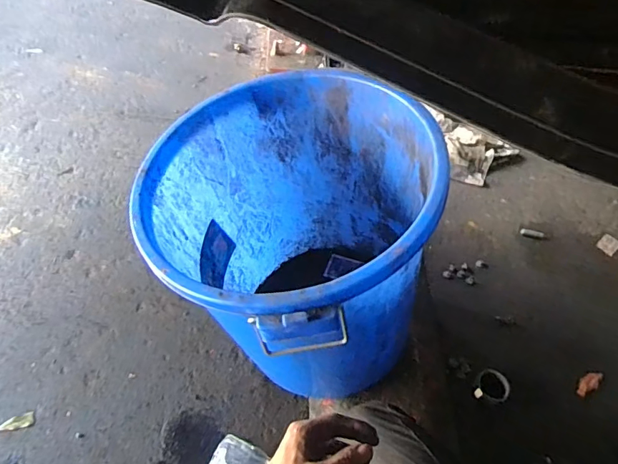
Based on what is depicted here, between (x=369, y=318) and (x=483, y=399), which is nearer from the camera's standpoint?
(x=369, y=318)

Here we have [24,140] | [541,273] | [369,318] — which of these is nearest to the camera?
[369,318]

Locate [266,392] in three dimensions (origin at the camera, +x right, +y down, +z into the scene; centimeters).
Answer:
(-8.2, 30.7, 88.6)

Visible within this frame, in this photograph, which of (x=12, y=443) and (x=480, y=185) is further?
(x=480, y=185)

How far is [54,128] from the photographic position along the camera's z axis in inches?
51.04

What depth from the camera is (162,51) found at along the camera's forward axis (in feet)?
5.276

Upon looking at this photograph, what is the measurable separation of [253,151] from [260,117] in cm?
6.5

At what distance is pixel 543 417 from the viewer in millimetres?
922

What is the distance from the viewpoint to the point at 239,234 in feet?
2.920

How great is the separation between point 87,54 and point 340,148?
120.0 centimetres

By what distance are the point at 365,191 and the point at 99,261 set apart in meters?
0.615

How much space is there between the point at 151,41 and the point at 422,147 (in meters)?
1.352

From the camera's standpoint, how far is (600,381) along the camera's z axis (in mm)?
956

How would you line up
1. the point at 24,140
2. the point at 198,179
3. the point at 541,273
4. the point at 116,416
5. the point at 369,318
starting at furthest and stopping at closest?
the point at 24,140 → the point at 541,273 → the point at 116,416 → the point at 198,179 → the point at 369,318

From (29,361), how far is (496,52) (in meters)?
0.980

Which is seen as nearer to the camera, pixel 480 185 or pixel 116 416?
pixel 116 416

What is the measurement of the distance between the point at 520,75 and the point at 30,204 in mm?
1215

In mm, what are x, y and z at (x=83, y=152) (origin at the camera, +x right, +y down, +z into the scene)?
(-611, -216, 1244)

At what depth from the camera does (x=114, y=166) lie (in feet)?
3.939

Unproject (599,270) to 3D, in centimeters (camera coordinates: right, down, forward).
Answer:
(70.7, 9.3, 114.1)

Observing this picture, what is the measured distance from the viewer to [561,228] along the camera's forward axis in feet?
4.020

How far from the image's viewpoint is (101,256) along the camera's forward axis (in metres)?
1.041

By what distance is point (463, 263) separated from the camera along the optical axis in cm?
110.3
